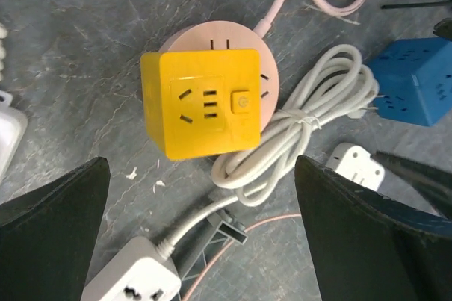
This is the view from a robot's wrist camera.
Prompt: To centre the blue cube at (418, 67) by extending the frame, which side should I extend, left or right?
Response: Right.

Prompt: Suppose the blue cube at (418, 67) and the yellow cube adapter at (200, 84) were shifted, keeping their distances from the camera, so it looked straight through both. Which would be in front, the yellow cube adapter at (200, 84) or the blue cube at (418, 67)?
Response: The yellow cube adapter.

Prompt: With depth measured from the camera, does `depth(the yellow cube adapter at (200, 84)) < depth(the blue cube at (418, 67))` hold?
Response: Yes.

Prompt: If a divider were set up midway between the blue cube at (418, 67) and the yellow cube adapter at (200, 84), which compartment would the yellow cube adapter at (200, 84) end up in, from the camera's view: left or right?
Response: Left.

